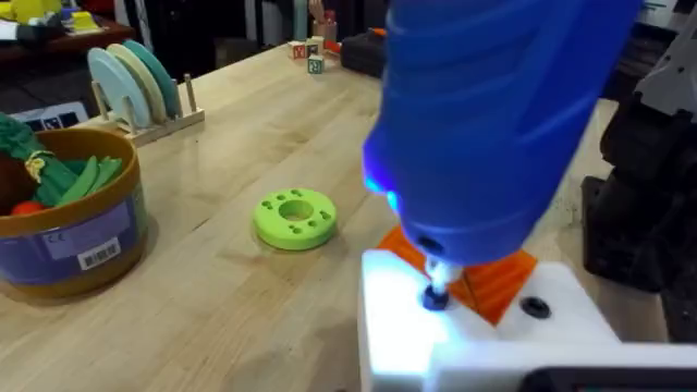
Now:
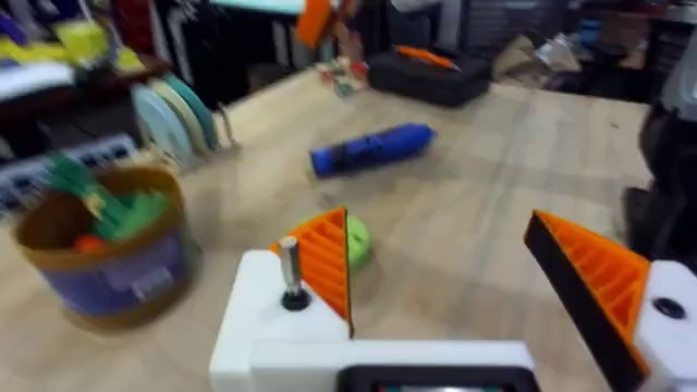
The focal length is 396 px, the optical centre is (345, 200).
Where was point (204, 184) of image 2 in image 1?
[162, 155]
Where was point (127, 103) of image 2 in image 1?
[82, 71]
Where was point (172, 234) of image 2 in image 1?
[124, 201]
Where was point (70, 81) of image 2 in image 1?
[12, 35]
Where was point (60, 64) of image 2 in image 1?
[4, 20]
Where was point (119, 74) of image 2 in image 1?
[71, 35]
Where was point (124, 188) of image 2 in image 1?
[73, 153]
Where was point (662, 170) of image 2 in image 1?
[624, 157]
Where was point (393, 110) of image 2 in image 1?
[365, 91]
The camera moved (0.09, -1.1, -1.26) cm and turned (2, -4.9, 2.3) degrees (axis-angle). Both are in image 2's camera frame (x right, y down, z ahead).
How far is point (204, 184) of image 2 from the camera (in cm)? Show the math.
Match in image 1: (162, 155)
Lens distortion: small
Corrected for the turn = (162, 155) rotated by (-2, 4.9, -2.3) degrees = (201, 177)
Shift in y = 177 - 184 = -7 px, too small to triangulate
Estimated depth: about 57.5 cm
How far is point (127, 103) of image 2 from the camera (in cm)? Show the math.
Match in image 1: (82, 71)
Lens distortion: small
Corrected for the turn = (82, 71) rotated by (-2, 4.9, -2.3) degrees = (126, 102)
Shift in x = 126 - 127 = -1 px, too small to triangulate
Estimated depth: about 149.8 cm
